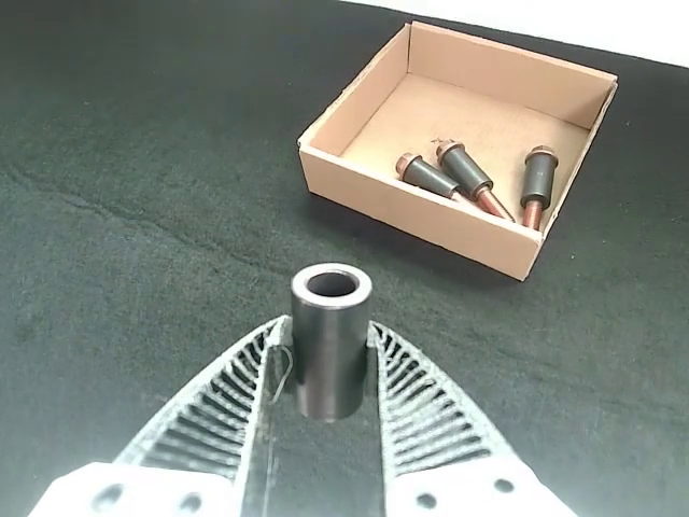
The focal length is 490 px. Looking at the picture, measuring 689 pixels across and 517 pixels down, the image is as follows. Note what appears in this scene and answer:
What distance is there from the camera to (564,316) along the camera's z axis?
27.4 centimetres

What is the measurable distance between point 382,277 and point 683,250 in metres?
0.180

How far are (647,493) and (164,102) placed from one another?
0.407 metres

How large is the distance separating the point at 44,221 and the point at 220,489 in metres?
0.326

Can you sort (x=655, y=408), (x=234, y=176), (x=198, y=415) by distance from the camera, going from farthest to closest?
1. (x=234, y=176)
2. (x=655, y=408)
3. (x=198, y=415)

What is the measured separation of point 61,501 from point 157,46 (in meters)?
0.452

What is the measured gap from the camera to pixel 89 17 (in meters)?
0.486

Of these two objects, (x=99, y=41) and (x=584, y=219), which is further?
(x=99, y=41)

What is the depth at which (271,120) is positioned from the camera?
1.247 feet

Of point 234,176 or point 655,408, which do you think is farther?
point 234,176

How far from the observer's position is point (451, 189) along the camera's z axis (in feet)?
1.014

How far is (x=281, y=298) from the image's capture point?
29.1 cm

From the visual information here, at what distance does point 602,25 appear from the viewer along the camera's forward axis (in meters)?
0.391

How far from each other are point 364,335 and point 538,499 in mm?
55

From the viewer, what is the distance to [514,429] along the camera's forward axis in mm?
242

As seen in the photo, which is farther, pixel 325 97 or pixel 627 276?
pixel 325 97

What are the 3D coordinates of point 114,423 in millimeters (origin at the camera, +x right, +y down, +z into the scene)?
(-116, 90, 255)

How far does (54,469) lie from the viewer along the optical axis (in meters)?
0.244

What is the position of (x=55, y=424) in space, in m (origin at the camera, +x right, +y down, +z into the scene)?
(-0.149, 0.091, 0.257)

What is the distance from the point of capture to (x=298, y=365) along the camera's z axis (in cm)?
12.5

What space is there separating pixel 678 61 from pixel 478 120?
180 mm

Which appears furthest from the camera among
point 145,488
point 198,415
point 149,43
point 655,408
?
point 149,43

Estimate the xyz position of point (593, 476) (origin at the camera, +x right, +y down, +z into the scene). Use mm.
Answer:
(118, 105, 227)
